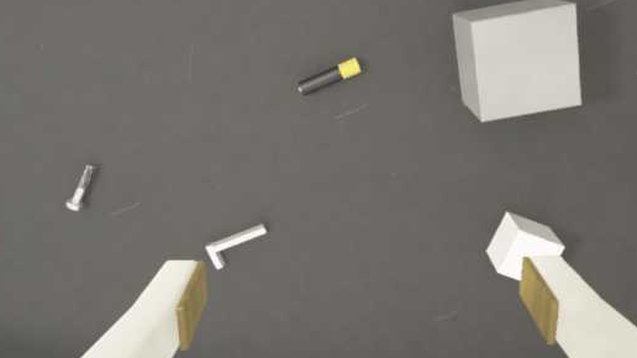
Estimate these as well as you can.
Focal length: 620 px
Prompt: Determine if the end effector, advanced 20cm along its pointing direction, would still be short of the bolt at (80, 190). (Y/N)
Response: Y.

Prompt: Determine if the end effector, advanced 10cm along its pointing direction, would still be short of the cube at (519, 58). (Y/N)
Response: Y.

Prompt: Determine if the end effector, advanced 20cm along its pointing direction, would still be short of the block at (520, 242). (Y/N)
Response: Y.

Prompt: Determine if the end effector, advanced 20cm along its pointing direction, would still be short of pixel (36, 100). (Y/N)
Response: Y.

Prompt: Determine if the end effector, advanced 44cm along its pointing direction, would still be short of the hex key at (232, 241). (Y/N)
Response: N.

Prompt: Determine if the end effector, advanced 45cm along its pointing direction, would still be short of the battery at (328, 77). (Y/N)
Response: N.

